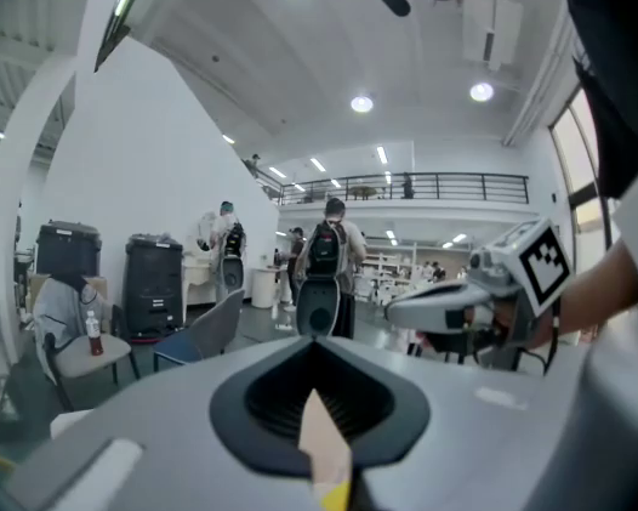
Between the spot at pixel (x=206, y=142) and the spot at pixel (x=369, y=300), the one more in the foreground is the spot at pixel (x=206, y=142).
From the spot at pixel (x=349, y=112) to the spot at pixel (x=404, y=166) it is 3.98 m.
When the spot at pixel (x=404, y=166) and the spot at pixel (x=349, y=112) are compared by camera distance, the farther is the spot at pixel (x=404, y=166).
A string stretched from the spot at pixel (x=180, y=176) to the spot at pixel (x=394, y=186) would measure 5.20 m.
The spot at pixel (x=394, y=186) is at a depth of 4.97 m.
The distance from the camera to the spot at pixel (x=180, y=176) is 2.02 m.
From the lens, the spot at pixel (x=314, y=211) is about 5.80 m away.
